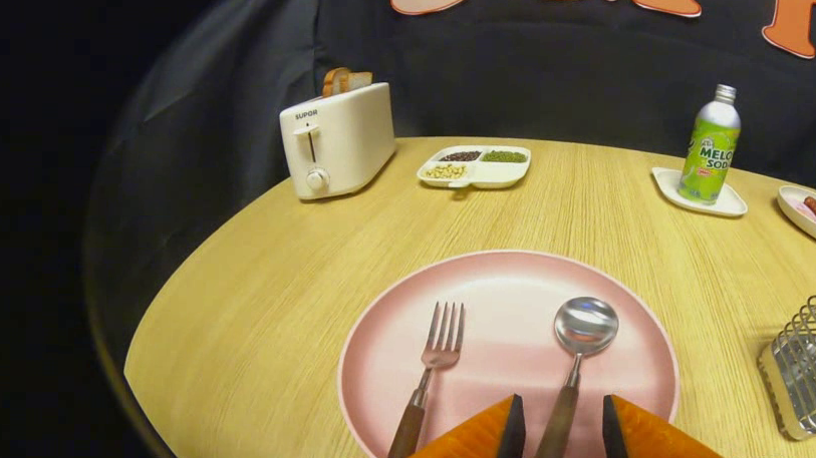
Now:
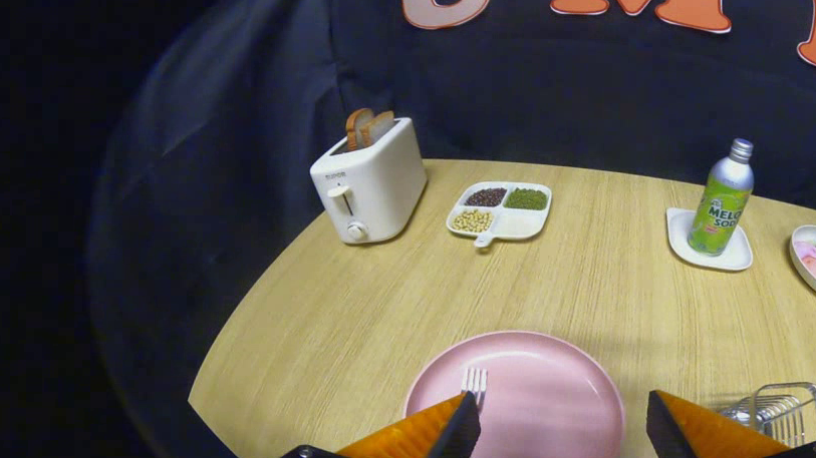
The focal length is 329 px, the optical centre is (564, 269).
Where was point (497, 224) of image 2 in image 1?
[473, 174]
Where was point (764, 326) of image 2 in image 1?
[778, 263]
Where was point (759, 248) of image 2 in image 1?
[749, 202]
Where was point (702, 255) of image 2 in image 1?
[696, 202]
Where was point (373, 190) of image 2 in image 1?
[342, 134]
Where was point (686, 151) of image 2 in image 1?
[662, 126]
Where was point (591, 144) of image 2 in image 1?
[565, 122]
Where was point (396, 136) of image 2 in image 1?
[373, 91]
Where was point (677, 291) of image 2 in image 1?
[680, 230]
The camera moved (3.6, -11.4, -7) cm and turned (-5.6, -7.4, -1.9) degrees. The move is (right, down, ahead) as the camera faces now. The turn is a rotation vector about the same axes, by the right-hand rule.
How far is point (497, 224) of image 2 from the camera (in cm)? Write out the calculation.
Match in image 1: (473, 174)
Lens distortion: too large to triangulate
Depth by eye ≈ 48.5 cm
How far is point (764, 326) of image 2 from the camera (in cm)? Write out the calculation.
Match in image 1: (778, 263)
Lens distortion: too large to triangulate
Depth by eye ≈ 36.3 cm
